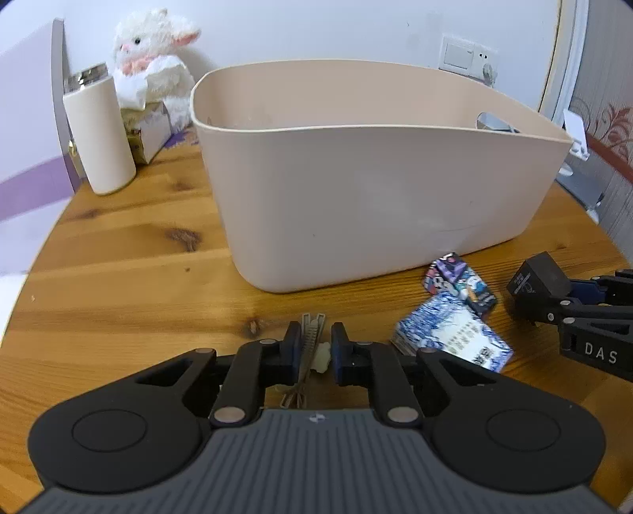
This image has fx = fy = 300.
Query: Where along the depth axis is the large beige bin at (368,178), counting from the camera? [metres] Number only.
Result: 0.128
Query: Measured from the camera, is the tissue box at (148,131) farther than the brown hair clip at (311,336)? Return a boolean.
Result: True
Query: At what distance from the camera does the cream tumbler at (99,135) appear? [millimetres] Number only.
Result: 234
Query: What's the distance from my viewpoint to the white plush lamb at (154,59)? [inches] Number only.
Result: 12.5
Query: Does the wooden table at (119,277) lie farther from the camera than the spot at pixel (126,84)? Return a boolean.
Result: False
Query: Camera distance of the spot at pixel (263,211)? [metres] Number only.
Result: 0.133
